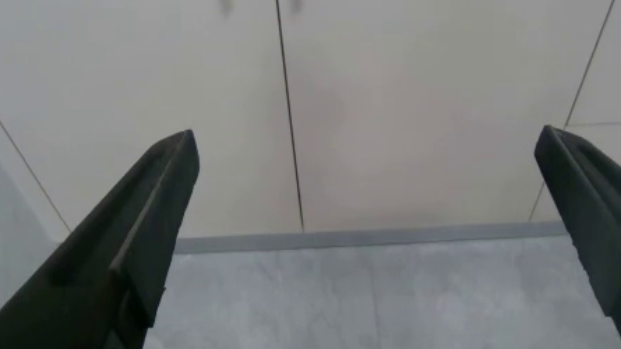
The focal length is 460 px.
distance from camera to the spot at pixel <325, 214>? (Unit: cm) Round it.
78
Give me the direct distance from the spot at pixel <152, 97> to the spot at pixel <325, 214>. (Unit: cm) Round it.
34
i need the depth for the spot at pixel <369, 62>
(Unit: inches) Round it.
22
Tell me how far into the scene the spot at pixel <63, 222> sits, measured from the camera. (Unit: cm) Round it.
77
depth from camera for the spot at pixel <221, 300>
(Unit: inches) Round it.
34
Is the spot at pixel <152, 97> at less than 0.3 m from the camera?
Nope
